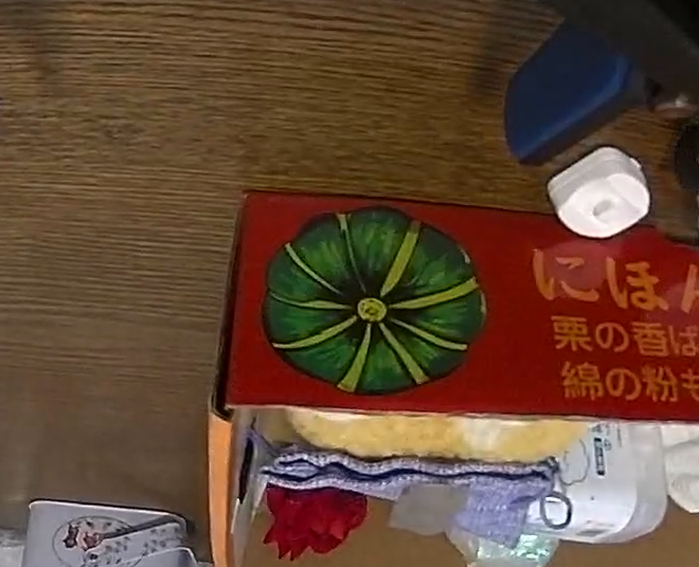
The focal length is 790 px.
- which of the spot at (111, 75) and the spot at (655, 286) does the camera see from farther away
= spot at (655, 286)
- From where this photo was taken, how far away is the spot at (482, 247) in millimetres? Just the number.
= 224
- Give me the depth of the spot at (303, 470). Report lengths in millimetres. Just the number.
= 236
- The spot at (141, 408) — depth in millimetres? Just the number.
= 353
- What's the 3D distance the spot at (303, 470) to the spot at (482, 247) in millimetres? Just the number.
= 86
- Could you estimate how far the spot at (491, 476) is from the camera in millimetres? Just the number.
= 233
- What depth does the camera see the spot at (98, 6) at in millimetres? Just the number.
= 172
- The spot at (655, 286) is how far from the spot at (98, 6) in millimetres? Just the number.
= 172
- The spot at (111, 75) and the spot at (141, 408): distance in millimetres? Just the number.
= 200
